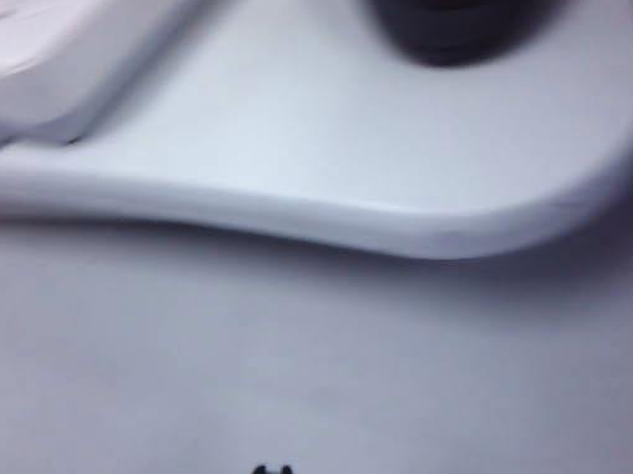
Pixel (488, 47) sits 16.1 centimetres from the camera.
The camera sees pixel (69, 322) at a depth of 20.7 centimetres.
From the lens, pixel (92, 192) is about 17.4 centimetres away.
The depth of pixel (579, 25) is 16.1 centimetres.
